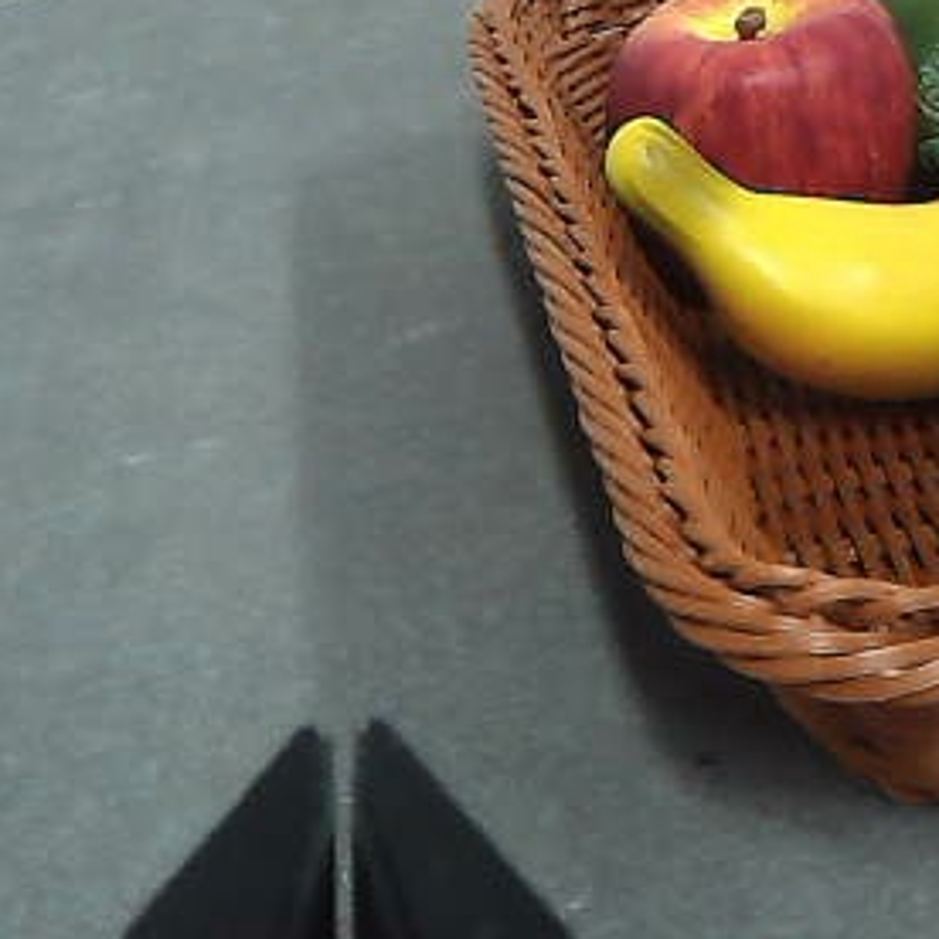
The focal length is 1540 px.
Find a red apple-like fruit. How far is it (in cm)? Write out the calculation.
Position in the image: (777, 66)
Opposite edges: (613, 63), (914, 87)
Size in the image = sqrt((914 - 613)**2 + (87 - 63)**2) = 302 px
True size ~ 6.6 cm
Distance from the camera = focal length * true size / size in the image = 1540 * 6.6 / 302 = 33.7 cm
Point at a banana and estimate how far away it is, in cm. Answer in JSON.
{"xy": [859, 297], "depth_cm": 29.8}
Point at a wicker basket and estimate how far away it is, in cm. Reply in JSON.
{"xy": [808, 532], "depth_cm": 30.0}
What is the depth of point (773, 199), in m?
0.306
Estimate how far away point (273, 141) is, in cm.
52.3
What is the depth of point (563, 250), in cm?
30.2
